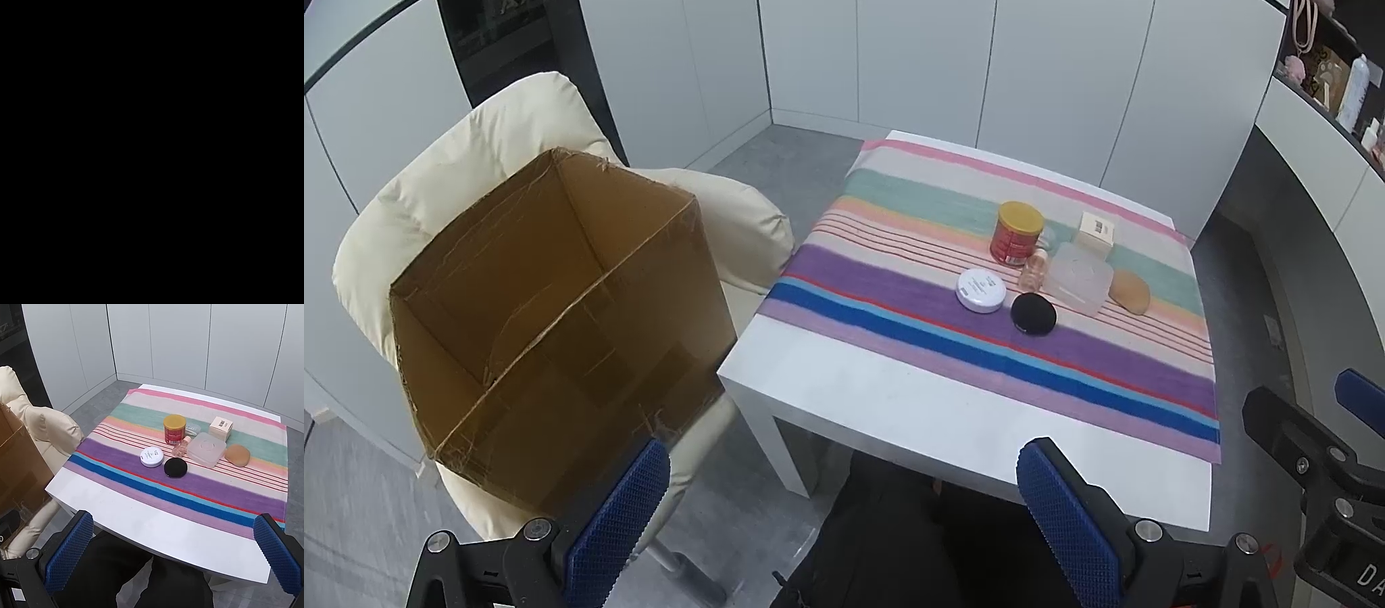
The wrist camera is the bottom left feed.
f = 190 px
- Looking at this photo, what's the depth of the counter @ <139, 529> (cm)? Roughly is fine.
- It's roughly 36 centimeters from the lens.
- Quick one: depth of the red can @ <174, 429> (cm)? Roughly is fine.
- Roughly 45 centimeters from the viewpoint.
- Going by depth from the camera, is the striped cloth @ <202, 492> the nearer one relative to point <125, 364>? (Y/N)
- Y
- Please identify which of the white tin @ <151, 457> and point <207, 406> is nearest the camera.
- The white tin @ <151, 457> is closer.
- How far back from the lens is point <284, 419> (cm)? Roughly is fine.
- About 114 centimeters.
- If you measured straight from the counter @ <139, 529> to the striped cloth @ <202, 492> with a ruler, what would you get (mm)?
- I get 153 millimeters.
